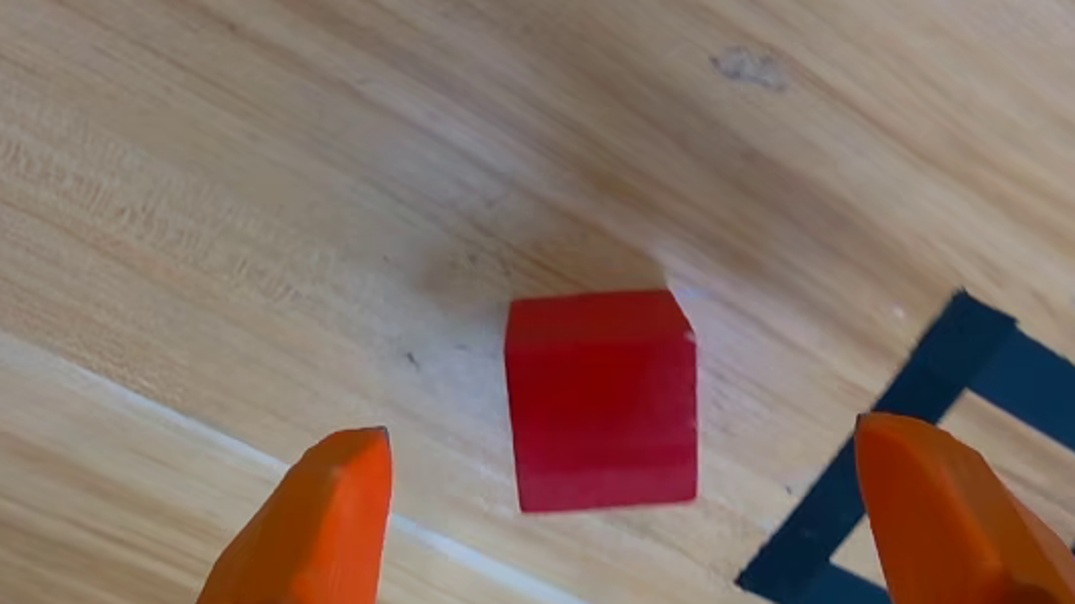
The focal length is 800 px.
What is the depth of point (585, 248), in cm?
19.7
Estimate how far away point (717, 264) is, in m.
0.20
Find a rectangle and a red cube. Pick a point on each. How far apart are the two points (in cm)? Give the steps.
Rectangle: pixel (1027, 382), depth ~ 21.5 cm
Red cube: pixel (601, 402), depth ~ 16.9 cm
Difference across the image ~ 11.7 cm
Depth difference = 21.5 - 16.9 = 4.6 cm
Distance = sqrt(difference across the image**2 + depth difference**2) = sqrt(11.7**2 + 4.6**2) = 12.6 cm
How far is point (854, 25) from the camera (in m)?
0.18
